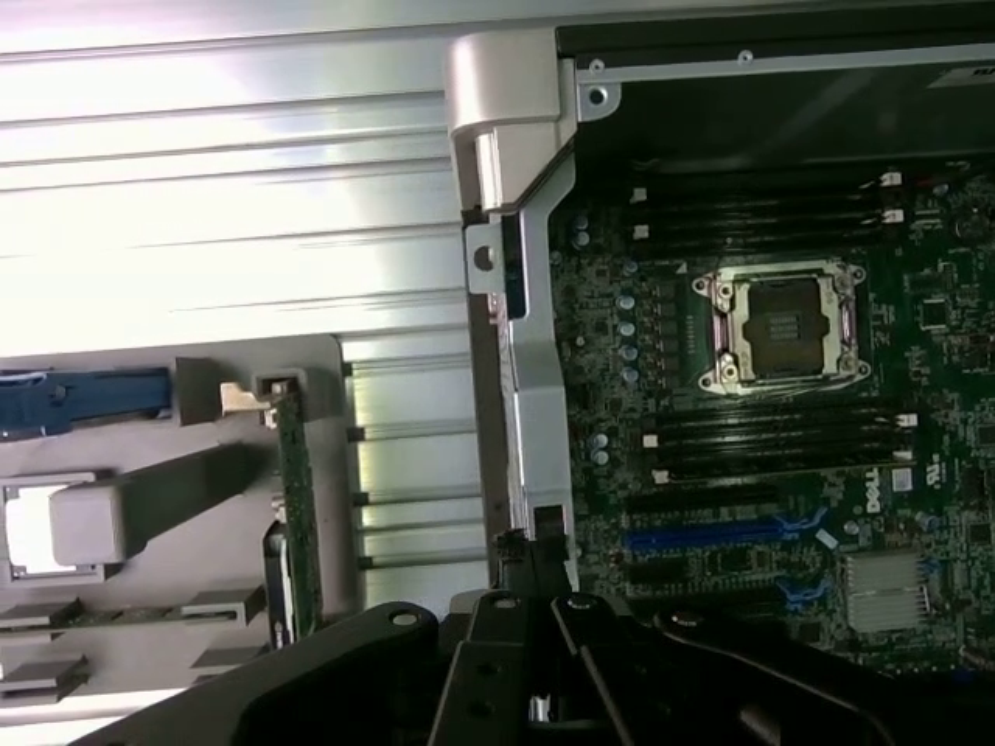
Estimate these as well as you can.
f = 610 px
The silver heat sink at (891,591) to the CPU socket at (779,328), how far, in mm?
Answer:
Around 166 millimeters.
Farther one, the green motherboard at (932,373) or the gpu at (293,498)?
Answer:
The green motherboard.
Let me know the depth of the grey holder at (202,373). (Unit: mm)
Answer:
Around 348 millimeters.
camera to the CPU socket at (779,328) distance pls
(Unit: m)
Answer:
Around 0.349 meters.
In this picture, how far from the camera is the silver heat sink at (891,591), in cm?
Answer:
Around 35.1 centimeters.
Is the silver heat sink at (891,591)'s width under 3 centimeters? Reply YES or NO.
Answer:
NO.
